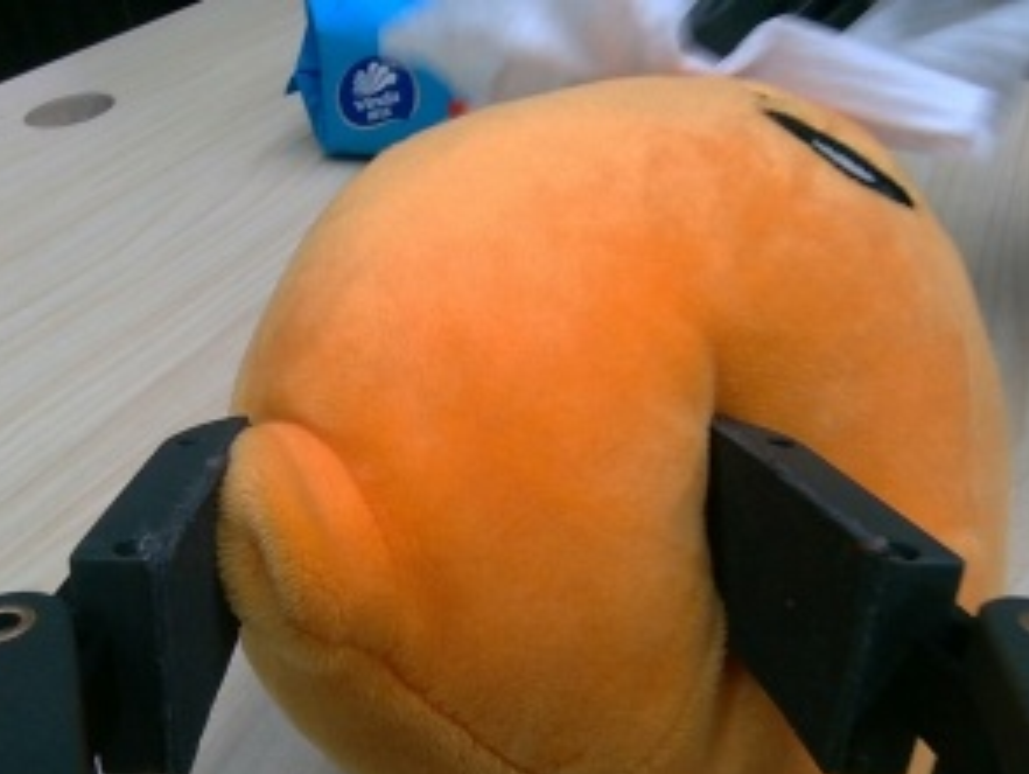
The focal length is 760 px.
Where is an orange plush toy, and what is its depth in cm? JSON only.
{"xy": [645, 253], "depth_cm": 8.5}
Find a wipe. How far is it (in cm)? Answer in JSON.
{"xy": [922, 71], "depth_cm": 13.3}
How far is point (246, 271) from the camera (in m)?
0.283
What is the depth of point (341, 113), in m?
0.325
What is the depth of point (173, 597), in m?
0.069
